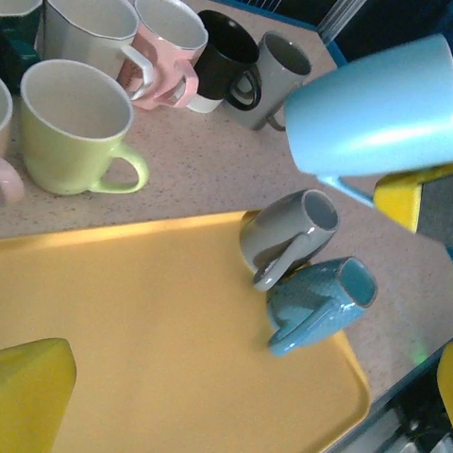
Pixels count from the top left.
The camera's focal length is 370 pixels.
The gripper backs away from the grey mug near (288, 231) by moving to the left.
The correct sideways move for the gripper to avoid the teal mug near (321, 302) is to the left.
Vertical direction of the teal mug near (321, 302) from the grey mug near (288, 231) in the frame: down
